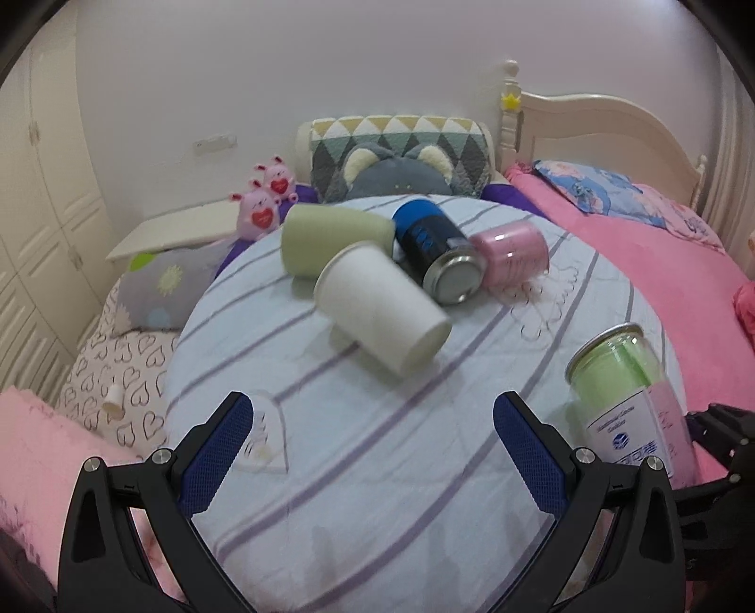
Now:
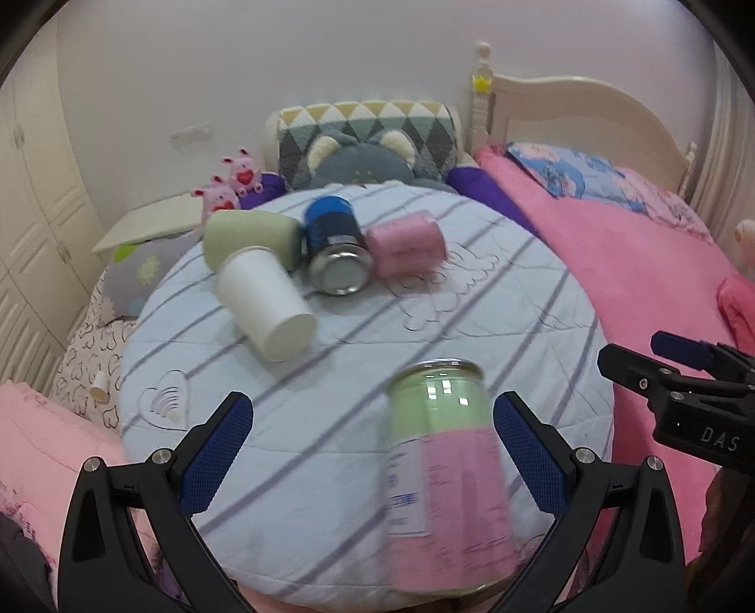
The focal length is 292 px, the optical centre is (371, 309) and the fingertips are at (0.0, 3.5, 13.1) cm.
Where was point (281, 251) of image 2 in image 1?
[387, 252]
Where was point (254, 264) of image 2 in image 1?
[374, 262]
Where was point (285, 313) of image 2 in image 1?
[428, 317]
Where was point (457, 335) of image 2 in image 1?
[568, 343]
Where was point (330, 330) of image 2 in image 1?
[452, 342]
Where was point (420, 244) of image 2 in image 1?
[529, 252]
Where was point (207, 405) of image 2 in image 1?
[313, 435]
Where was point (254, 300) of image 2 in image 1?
[381, 303]
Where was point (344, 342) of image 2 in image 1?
[468, 355]
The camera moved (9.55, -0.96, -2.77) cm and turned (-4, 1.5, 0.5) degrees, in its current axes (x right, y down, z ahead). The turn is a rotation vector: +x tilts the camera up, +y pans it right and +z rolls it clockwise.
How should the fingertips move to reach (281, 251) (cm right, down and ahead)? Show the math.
Match in image 1: (387, 252)
Lens distortion: small
With the camera's turn undone = (387, 252) rotated by (4, -1.5, -0.5) degrees = (379, 230)
Disparity in x = 379 - 281 = 98 px
Pixels from centre = 379 - 371 = 8 px
Depth = (focal length · move right - pixels from centre · move ahead) / disparity = (292 · 9.55 - 8 · (-2.77)) / 98 = (2788.6 - (-22.16)) / 98 = 2810.76 / 98 = 28.7 cm
Right of the camera ≈ -9.3 cm
Down from the camera ≈ -6.0 cm
Offset = (right, down, depth) - fingertips = (-9.3, -6.0, 28.7) - (0.0, 3.5, 13.1) = (-9.3, -9.5, 15.6) cm
If I closed now, would that point be between the fingertips? no
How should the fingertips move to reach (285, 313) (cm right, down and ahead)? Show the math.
Match in image 1: (428, 317)
Lens distortion: small
With the camera's turn undone = (428, 317) rotated by (4, -1.5, -0.5) degrees = (420, 296)
Disparity in x = 420 - 285 = 135 px
Pixels from centre = 420 - 371 = 49 px
Depth = (focal length · move right - pixels from centre · move ahead) / disparity = (292 · 9.55 - 49 · (-2.77)) / 135 = (2788.6 - (-135.73)) / 135 = 2924.33 / 135 = 21.7 cm
Right of the camera ≈ -6.6 cm
Down from the camera ≈ 0.3 cm
Offset = (right, down, depth) - fingertips = (-6.6, 0.3, 21.7) - (0.0, 3.5, 13.1) = (-6.6, -3.2, 8.6) cm
If I closed now, would that point be between the fingertips? no
